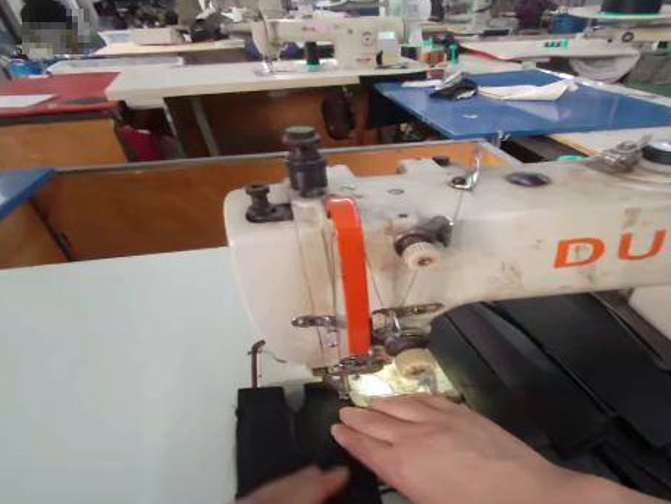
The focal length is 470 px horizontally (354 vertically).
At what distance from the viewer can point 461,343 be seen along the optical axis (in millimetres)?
383

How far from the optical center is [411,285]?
220 millimetres

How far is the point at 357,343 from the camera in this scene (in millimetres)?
202

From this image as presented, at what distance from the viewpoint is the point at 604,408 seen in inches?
11.38

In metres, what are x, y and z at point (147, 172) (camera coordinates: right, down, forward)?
(-0.373, -0.212, 1.028)

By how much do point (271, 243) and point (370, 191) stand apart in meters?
0.060

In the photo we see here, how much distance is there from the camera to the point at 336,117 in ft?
5.947

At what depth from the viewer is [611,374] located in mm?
313

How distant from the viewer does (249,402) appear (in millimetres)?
339

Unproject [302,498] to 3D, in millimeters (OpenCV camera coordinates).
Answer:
(-16, 167, 239)

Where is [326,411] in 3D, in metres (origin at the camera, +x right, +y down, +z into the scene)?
(-0.005, 0.151, 0.335)

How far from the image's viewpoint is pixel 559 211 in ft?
0.683

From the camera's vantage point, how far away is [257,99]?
2.310 meters
